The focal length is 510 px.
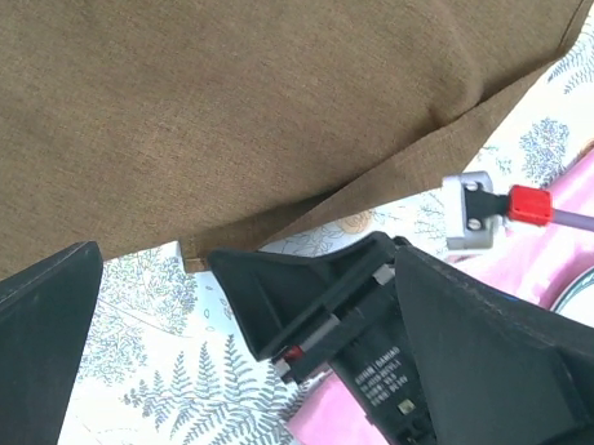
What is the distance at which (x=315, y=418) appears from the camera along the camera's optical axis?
1.292 ft

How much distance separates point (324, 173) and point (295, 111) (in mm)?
49

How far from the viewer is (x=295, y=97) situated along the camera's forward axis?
1.173ft

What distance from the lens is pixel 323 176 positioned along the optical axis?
36.8 centimetres

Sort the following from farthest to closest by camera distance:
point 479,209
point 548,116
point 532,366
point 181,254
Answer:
point 548,116
point 181,254
point 479,209
point 532,366

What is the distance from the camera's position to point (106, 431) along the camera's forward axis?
345mm

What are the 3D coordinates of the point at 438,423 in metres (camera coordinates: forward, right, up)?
(0.123, 0.032, -0.047)

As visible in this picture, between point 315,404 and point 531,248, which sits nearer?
point 315,404

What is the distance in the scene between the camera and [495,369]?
9.4cm

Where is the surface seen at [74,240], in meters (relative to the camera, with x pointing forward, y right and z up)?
(0.314, -0.143, -0.012)

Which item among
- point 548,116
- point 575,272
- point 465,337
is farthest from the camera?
point 575,272

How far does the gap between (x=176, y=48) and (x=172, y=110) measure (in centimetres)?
4.0

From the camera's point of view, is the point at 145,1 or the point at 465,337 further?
the point at 145,1

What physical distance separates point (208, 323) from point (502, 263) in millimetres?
259

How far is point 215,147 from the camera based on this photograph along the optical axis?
1.114 ft

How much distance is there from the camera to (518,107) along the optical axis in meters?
0.441

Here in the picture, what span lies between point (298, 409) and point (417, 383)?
6.68 inches

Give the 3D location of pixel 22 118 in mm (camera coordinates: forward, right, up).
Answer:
(290, -167, 63)

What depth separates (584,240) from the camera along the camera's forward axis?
0.489 metres

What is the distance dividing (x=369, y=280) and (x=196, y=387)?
0.569ft

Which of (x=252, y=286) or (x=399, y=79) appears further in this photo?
(x=399, y=79)

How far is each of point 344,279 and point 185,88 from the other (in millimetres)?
163

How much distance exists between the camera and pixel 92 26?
0.973 ft
